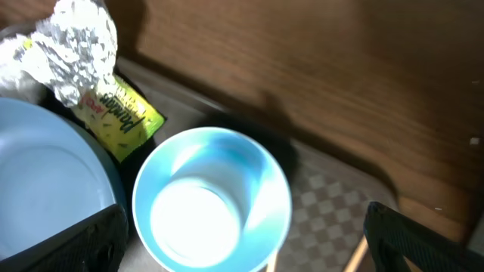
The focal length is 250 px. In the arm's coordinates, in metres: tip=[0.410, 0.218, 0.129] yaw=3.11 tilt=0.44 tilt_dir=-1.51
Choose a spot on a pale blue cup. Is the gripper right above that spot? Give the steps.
Pale blue cup: at (212, 196)
Spot straight below the gripper: (244, 187)
Error right in the picture ≈ -0.017 m
Error up in the picture ≈ -0.001 m
Picture right, in the arm's axes = (cos(yaw), sin(yaw)) = (cos(3.11), sin(3.11)) = (-1.000, 0.032)
Picture up, in the arm's axes = (-sin(yaw), cos(yaw)) = (-0.032, -1.000)
Move = error right × picture right + error up × picture up = -0.017 × (-1.000, 0.032) + (-0.001) × (-0.032, -1.000) = (0.017, 0.000) m
Goal = tip + move = (0.410, 0.218) + (0.017, 0.000) = (0.427, 0.218) m
Distance to move = √(0.017² + 0.000²) = 0.017 m
Lined up (within 0.02 m)? 0.017 < 0.02, so yes
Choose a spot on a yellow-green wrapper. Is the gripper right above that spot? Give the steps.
Yellow-green wrapper: at (122, 118)
Spot straight below the gripper: (244, 187)
Error right in the picture ≈ -0.115 m
Error up in the picture ≈ 0.050 m
Picture right, in the arm's axes = (cos(yaw), sin(yaw)) = (cos(3.11), sin(3.11)) = (-1.000, 0.032)
Picture up, in the arm's axes = (-sin(yaw), cos(yaw)) = (-0.032, -1.000)
Move = error right × picture right + error up × picture up = -0.115 × (-1.000, 0.032) + 0.050 × (-0.032, -1.000) = (0.113, -0.054) m
Goal = tip + move = (0.410, 0.218) + (0.113, -0.054) = (0.523, 0.164) m
Distance to move = √(0.113² + (-0.054)²) = 0.125 m
Lined up (within 0.02 m)? 0.125 ≥ 0.02, so no
